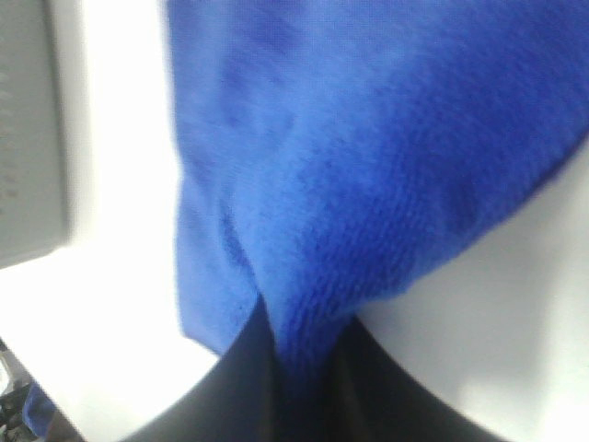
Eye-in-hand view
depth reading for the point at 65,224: 350 millimeters
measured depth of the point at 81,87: 297 millimeters
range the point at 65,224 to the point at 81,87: 110 millimeters
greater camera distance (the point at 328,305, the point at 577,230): the point at 577,230
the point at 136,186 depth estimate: 279 millimeters
